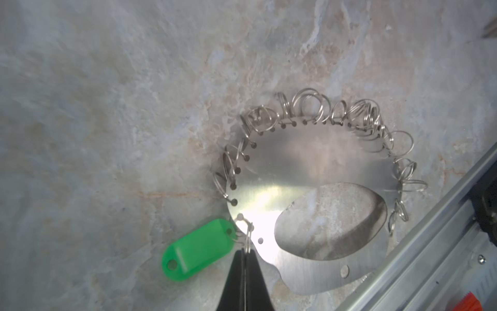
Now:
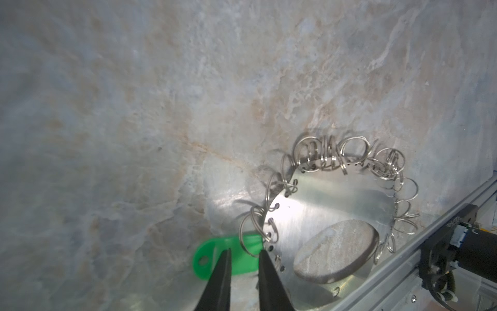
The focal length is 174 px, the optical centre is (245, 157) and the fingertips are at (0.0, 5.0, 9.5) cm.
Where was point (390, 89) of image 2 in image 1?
[338, 58]
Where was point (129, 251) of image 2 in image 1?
[126, 292]
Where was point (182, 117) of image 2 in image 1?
[132, 179]
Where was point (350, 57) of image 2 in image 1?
[275, 56]
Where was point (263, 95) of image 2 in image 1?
[197, 131]
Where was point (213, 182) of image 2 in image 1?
[177, 218]
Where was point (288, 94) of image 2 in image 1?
[221, 118]
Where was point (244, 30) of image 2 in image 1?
[160, 91]
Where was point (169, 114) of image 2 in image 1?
[122, 181]
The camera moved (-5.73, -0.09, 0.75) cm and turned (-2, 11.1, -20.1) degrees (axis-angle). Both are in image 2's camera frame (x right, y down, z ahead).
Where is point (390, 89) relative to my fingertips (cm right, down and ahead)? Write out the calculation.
Same point in image 1: (338, 58)
Lens distortion: small
Corrected for the turn = (338, 58) rotated by (2, -11.1, 20.1) degrees = (326, 89)
Parallax in x = 326 - 390 = -64 px
Pixels from centre = 326 - 245 = 81 px
Depth = (focal length · move right - pixels from centre · move ahead) / parallax = (174 · (-5.73) - 81 · 0.75) / (-64) = (-997.02 - 60.75) / (-64) = -1057.77 / (-64) = 16.5 cm
Right of the camera ≈ 13.8 cm
Down from the camera ≈ -6.1 cm
From the fingertips = (right, down, depth) - fingertips = (13.8, -6.1, 16.5) - (0.0, 5.0, 9.5) = (13.8, -11.1, 7.0) cm
Between the fingers? no
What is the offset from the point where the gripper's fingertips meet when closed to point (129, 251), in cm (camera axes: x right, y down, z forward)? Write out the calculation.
Same point in image 1: (126, 292)
Lens distortion: small
Corrected for the turn = (126, 292) rotated by (2, -11.1, 20.1) degrees = (23, 245)
Parallax in x = 23 - 129 = -106 px
Pixels from centre = 23 - 245 = -222 px
Depth = (focal length · move right - pixels from centre · move ahead) / parallax = (174 · (-5.73) - (-222) · 0.75) / (-106) = (-997.02 - (-166.5)) / (-106) = -830.52 / (-106) = 7.8 cm
Right of the camera ≈ -5.2 cm
Down from the camera ≈ 3.9 cm
From the fingertips = (right, down, depth) - fingertips = (-5.2, 3.9, 7.8) - (0.0, 5.0, 9.5) = (-5.2, -1.1, -1.7) cm
Between the fingers? no
